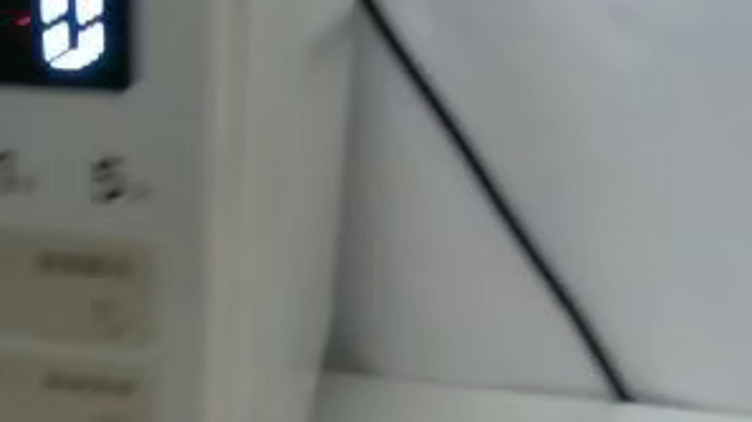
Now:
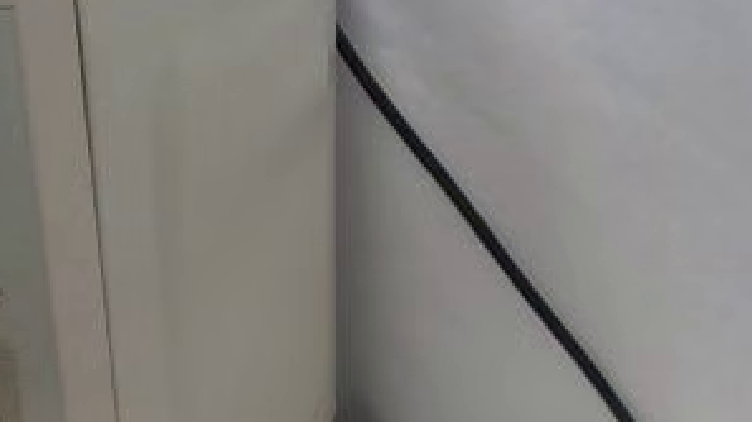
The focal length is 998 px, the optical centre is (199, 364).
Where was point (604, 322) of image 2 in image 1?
[593, 268]
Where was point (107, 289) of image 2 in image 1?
[240, 194]
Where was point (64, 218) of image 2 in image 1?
[221, 113]
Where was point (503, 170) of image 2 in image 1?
[508, 113]
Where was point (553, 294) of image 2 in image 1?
[546, 239]
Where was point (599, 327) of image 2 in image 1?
[588, 273]
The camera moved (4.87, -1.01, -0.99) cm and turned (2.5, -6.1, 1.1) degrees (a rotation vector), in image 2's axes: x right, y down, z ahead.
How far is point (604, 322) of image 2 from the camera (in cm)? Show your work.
Same point in image 1: (593, 268)
Lens distortion: small
Corrected for the turn = (593, 268) rotated by (-2.5, 6.1, -1.1) degrees = (718, 299)
Shift in x = 718 - 604 = 114 px
Pixels from centre = 718 - 199 = 519 px
Depth = (focal length × move right - pixels from centre × move ahead) / shift = (998 × 4.87 - 519 × (-0.99)) / 114 = (4860.26 - (-513.81)) / 114 = 5374.07 / 114 = 47.1 cm
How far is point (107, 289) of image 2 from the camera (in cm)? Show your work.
Same point in image 1: (240, 194)
Lens distortion: small
Corrected for the turn = (240, 194) rotated by (-2.5, 6.1, -1.1) degrees = (344, 235)
Shift in x = 344 - 107 = 237 px
Pixels from centre = 344 - 199 = 145 px
Depth = (focal length × move right - pixels from centre × move ahead) / shift = (998 × 4.87 - 145 × (-0.99)) / 237 = (4860.26 - (-143.55)) / 237 = 5003.81 / 237 = 21.1 cm
